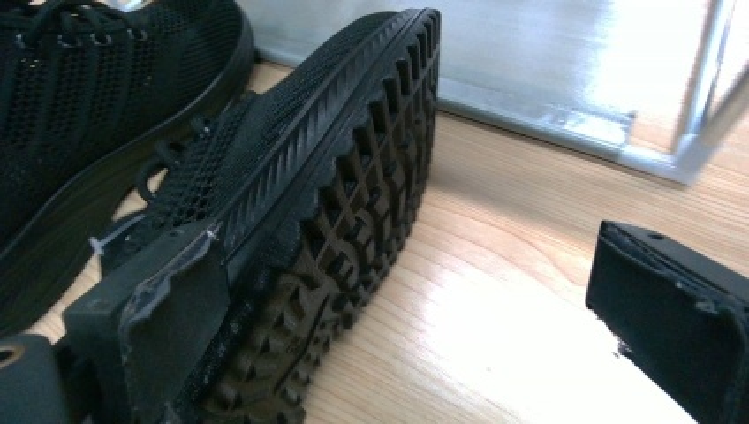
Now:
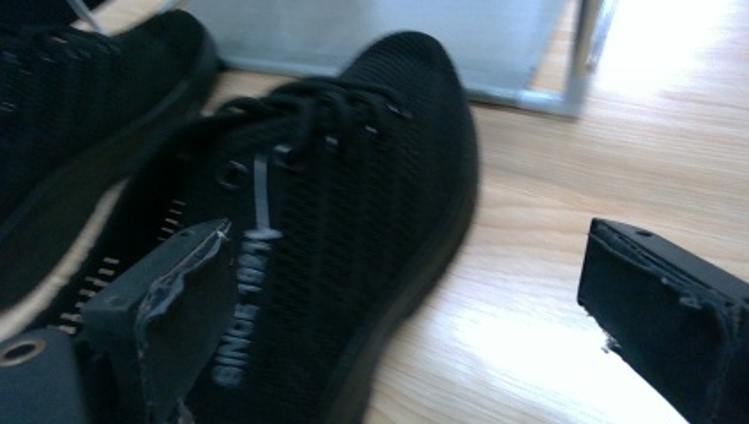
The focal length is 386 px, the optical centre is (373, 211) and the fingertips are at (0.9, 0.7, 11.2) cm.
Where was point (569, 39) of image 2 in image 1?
[686, 85]
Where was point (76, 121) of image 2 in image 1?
[93, 120]
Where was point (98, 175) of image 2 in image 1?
[116, 184]
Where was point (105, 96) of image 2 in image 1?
[127, 90]
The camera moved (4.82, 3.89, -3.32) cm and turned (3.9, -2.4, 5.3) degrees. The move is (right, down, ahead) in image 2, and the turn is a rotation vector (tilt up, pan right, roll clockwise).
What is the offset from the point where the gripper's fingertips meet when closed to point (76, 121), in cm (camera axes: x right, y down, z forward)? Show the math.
Same point in image 1: (93, 120)
Lens distortion: small
Without the rotation = (93, 120) rotated by (-3.9, 2.4, -5.3) degrees = (114, 174)
Disparity in y = 174 - 121 = 53 px
Pixels from centre = 174 - 211 = -37 px
Depth = (focal length × move down - pixels from centre × move ahead) / disparity = (386 × 3.89 - (-37) × (-3.32)) / 53 = (1501.54 - 122.84) / 53 = 1378.7 / 53 = 26.0 cm
Right of the camera ≈ -20.3 cm
Down from the camera ≈ -6.2 cm
Offset = (right, down, depth) - fingertips = (-20.3, -6.2, 26.0) - (0.9, 0.7, 11.2) = (-21.2, -6.9, 14.8) cm
Is that point where the fingertips would close? no
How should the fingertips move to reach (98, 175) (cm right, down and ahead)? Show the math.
Same point in image 1: (116, 184)
Lens distortion: small
Without the rotation = (116, 184) rotated by (-3.9, 2.4, -5.3) degrees = (139, 233)
Disparity in y = 233 - 175 = 58 px
Pixels from centre = 233 - 211 = 22 px
Depth = (focal length × move down - pixels from centre × move ahead) / disparity = (386 × 3.89 - 22 × (-3.32)) / 58 = (1501.54 - (-73.04)) / 58 = 1574.58 / 58 = 27.1 cm
Right of the camera ≈ -19.6 cm
Down from the camera ≈ -2.5 cm
Offset = (right, down, depth) - fingertips = (-19.6, -2.5, 27.1) - (0.9, 0.7, 11.2) = (-20.5, -3.2, 15.9) cm
Is that point where the fingertips would close? no
